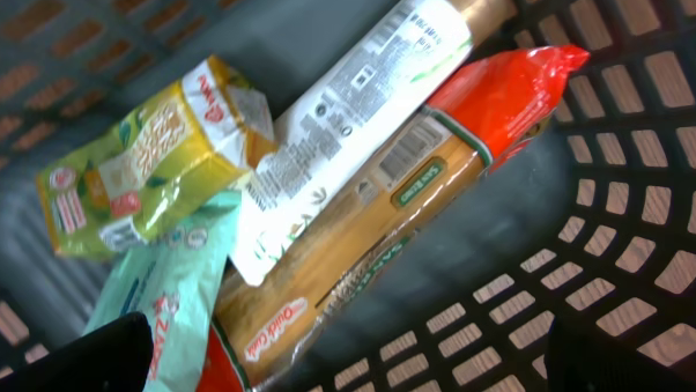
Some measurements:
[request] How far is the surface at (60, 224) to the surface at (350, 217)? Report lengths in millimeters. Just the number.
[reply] 158
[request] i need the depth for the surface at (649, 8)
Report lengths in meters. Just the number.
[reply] 0.145
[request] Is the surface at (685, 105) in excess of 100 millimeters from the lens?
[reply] yep
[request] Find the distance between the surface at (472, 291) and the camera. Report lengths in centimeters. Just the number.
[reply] 24.8
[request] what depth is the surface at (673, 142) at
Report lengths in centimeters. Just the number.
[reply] 16.9
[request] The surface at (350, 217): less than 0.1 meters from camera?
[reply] nope
